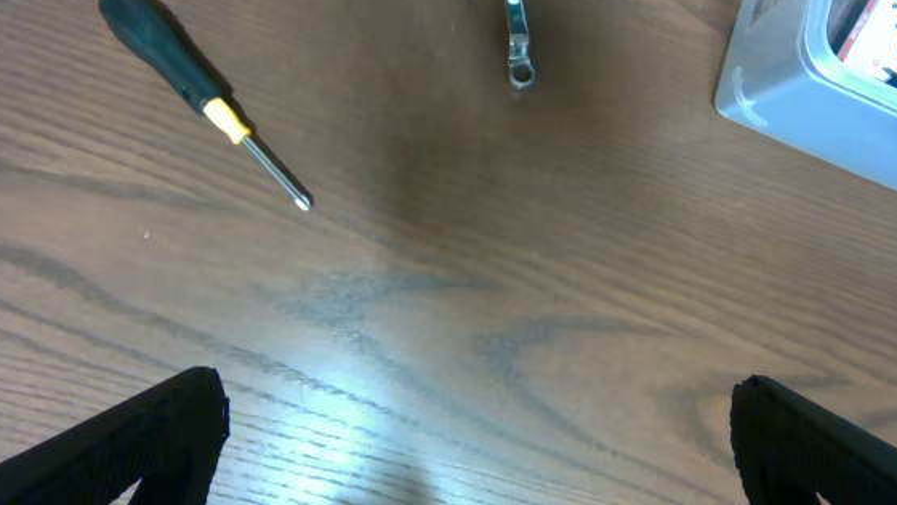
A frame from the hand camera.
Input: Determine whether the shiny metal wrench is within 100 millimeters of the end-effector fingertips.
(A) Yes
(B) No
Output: (B) No
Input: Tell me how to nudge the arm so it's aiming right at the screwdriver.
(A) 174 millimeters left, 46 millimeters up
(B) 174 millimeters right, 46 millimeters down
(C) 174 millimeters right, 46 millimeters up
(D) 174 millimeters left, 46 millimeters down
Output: (A) 174 millimeters left, 46 millimeters up
